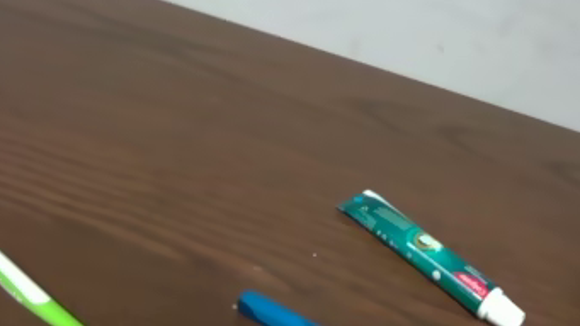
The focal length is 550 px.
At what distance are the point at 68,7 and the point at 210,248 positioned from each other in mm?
344

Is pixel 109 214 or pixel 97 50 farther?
pixel 97 50

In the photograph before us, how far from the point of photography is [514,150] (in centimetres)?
51.7

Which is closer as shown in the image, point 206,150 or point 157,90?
point 206,150

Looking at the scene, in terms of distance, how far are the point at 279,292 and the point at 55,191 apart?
150 mm

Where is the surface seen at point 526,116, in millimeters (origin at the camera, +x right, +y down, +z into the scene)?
(265, -53, 587)

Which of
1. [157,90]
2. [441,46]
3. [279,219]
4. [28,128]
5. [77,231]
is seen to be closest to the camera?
[77,231]

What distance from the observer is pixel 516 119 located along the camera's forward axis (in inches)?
22.72

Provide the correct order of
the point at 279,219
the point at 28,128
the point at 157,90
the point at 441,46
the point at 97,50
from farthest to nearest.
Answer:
1. the point at 441,46
2. the point at 97,50
3. the point at 157,90
4. the point at 28,128
5. the point at 279,219

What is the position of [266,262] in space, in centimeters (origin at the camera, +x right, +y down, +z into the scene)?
(-1.3, 6.0, 34.1)

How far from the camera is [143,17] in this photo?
0.592 m

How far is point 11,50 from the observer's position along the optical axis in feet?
1.610

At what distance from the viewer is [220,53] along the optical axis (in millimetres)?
559

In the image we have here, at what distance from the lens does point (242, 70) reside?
21.32 inches

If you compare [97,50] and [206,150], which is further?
[97,50]

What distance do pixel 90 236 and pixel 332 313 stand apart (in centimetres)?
14.3

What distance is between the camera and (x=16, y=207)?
0.346m

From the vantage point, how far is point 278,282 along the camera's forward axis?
33.0 centimetres

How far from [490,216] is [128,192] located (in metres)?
0.264

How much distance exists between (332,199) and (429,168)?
10.8 cm

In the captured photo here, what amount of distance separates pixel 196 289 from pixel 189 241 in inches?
1.47

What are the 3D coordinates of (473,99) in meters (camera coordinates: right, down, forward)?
(0.206, -0.072, 0.598)

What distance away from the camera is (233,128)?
456mm
